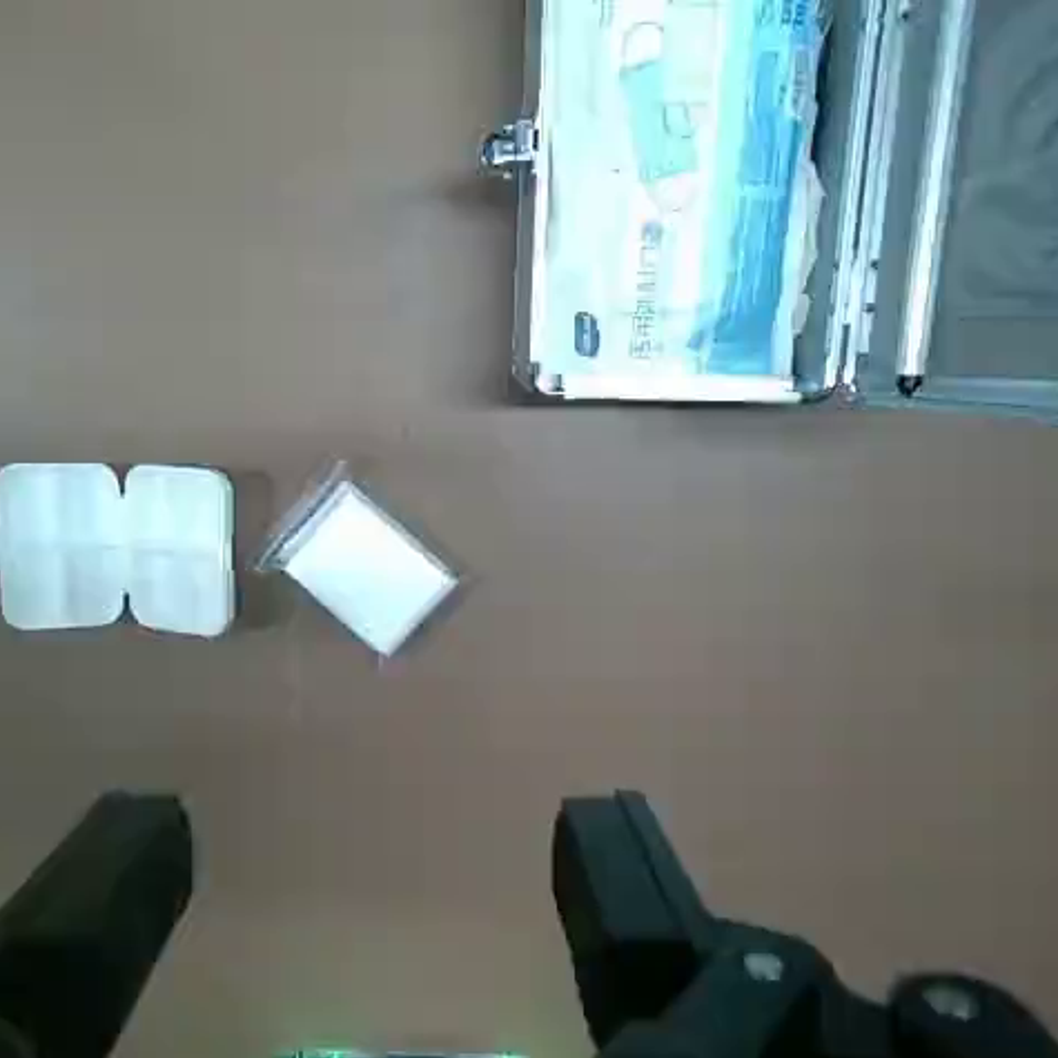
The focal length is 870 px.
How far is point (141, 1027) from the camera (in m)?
0.661
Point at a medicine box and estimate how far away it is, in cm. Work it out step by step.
Location: (181, 553)
Endpoints: (99, 628), (104, 467)
Size in pixels = √((104 − 99)² + (628 − 467)²) = 161 px
Physical size ≈ 10.9 cm
Distance = focal length × physical size / size in pixels = 870 × 10.9 / 161 = 58.9 cm
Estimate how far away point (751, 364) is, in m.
0.480
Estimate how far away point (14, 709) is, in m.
0.604
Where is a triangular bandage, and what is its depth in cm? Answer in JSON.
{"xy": [368, 571], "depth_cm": 56.0}
